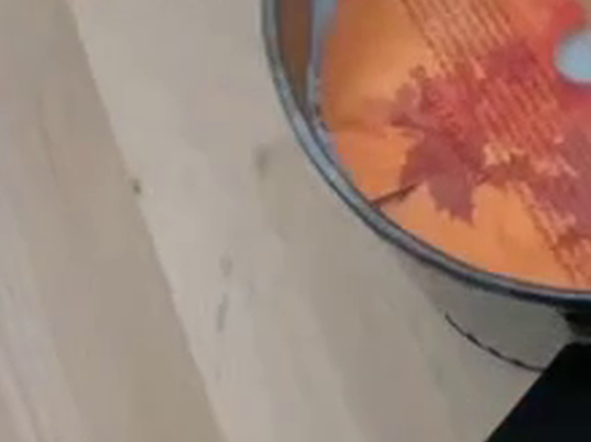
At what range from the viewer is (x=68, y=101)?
0.39 metres

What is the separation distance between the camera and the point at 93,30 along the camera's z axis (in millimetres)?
393

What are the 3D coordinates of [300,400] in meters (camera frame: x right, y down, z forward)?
(0.004, 0.066, 0.329)

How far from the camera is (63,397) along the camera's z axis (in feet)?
1.17

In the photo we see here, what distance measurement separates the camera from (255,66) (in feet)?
1.21

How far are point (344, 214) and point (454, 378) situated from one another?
7.6 cm

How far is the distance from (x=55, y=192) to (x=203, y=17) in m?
0.09

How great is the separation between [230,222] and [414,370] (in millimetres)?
93

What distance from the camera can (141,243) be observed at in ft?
1.19

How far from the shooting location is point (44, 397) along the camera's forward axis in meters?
0.36

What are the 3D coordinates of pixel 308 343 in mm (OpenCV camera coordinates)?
(7, 46, 333)

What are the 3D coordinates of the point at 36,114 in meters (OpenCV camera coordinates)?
(-0.101, -0.043, 0.390)

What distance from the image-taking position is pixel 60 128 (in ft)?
1.26

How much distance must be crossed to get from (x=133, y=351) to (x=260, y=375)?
0.05 m

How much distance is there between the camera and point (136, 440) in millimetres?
344

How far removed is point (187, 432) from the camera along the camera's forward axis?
1.113 feet
